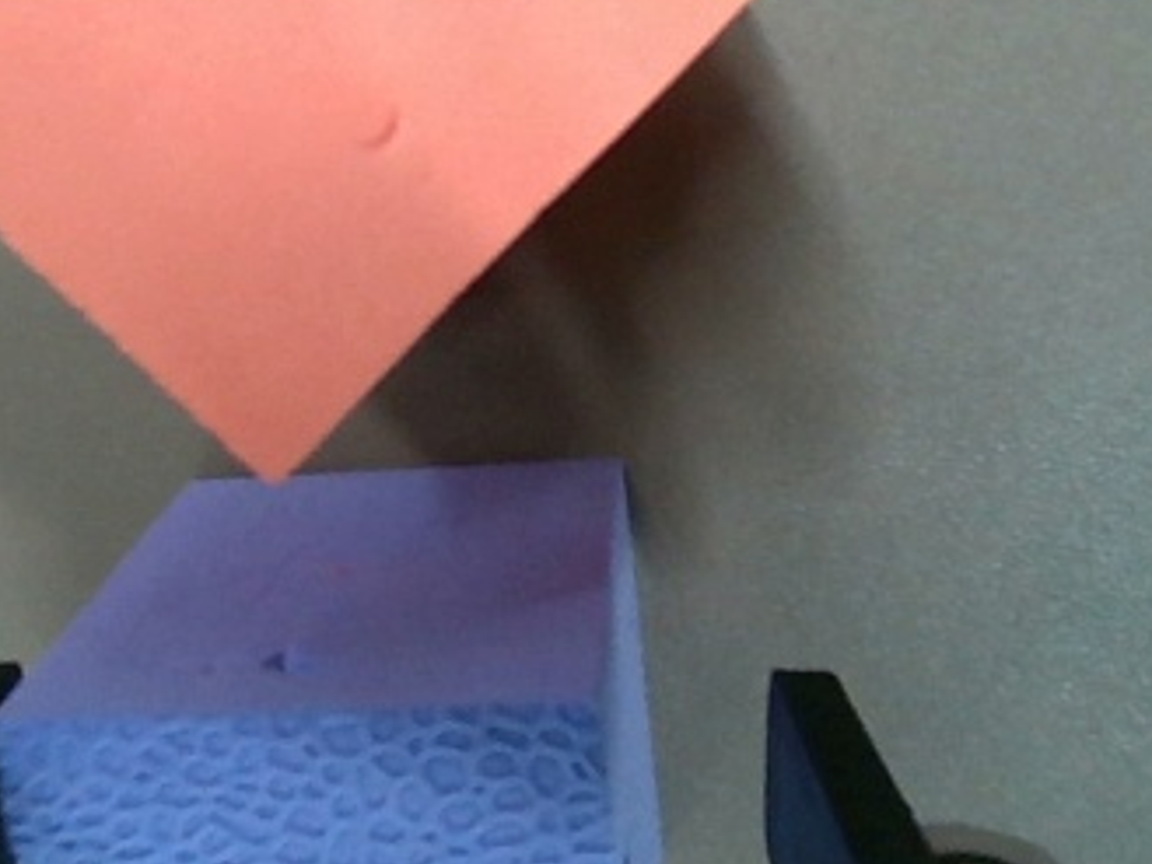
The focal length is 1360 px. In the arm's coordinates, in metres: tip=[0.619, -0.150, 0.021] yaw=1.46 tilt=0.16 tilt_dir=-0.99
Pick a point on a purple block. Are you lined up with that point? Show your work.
Purple block: pixel (323, 767)
Where the gripper would land: (395, 754)
Gap right in the picture ~ 0.001 m
Gap up in the picture ~ 0.020 m
Picture right, in the arm's axes = (cos(yaw), sin(yaw)) = (cos(1.46), sin(1.46)) = (0.111, 0.994)
Picture up, in the arm's axes = (-sin(yaw), cos(yaw)) = (-0.994, 0.111)
Move = gap right * picture right + gap up * picture up = 0.001 * (0.111, 0.994) + 0.020 * (-0.994, 0.111) = (-0.020, 0.003) m
Target = tip + move = (0.619, -0.150) + (-0.020, 0.003) = (0.599, -0.147) m
Distance to move = sqrt((-0.020)**2 + 0.003**2) = 0.02022 m
Lined up (within 0.02 m)? 0.02022 >= 0.02, so no
